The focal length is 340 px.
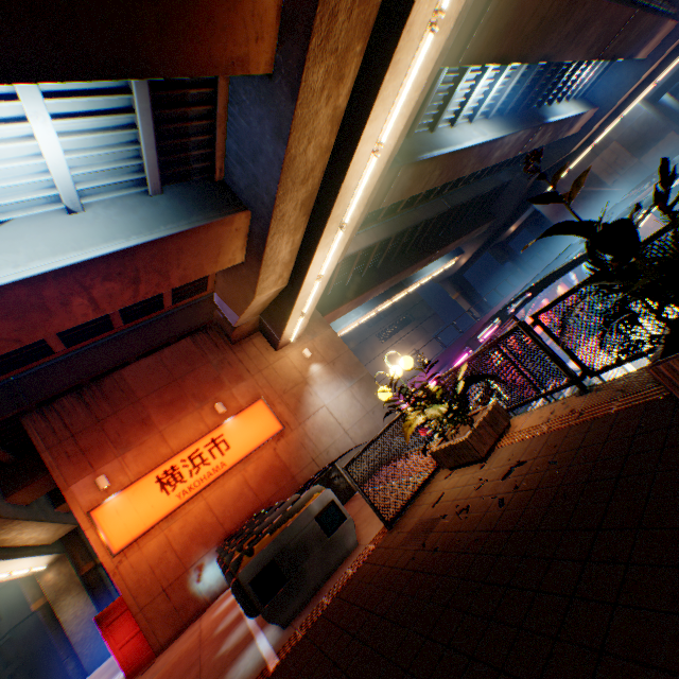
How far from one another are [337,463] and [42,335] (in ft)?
26.5

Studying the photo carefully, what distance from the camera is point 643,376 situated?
3943 mm

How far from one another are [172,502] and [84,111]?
11.3m

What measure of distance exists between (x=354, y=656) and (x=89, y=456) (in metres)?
12.2

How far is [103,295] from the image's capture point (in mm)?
8109

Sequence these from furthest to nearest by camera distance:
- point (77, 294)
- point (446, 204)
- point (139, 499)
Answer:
point (446, 204) → point (139, 499) → point (77, 294)

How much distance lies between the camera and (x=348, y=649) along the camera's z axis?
3494 millimetres

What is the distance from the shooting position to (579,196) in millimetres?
38219

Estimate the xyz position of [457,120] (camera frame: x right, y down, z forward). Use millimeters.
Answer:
(5453, -10098, 15648)

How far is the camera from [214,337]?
15305 millimetres

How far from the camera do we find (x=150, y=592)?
10.6 metres

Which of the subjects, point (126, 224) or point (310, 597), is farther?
point (126, 224)

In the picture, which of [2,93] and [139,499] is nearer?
[2,93]

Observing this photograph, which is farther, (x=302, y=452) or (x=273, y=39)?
(x=302, y=452)

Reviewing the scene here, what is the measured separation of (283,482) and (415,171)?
44.8 feet

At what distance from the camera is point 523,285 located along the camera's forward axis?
32.8 m

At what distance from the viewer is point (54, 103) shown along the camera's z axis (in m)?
5.91

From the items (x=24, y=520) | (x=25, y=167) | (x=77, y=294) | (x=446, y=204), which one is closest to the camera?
(x=25, y=167)

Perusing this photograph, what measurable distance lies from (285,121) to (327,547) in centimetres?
797

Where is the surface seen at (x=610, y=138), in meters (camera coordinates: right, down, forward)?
(27.35, -20.28, 34.25)

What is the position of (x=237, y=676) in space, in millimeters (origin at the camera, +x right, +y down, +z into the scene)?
(-1465, 4821, 4859)

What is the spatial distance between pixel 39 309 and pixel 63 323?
30.7 inches

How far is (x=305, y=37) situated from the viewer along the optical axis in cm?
555
